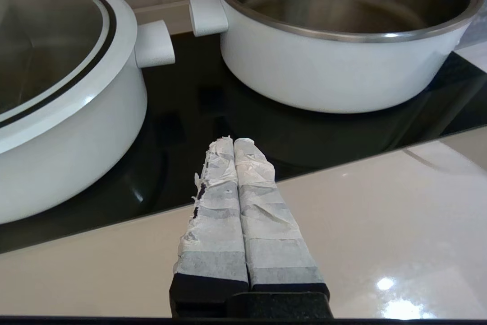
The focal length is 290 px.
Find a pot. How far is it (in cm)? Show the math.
Pixel: (339, 76)
Edge pixels: (222, 56), (447, 56)
Span in pixels = 447 - 222 = 225 px
True span ≈ 27.7 cm
Depth = focal length · true span / span in pixels = 290 · 27.7 / 225 = 35.7 cm
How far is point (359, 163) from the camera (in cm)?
33.5
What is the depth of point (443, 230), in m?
0.281
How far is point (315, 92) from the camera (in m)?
0.356
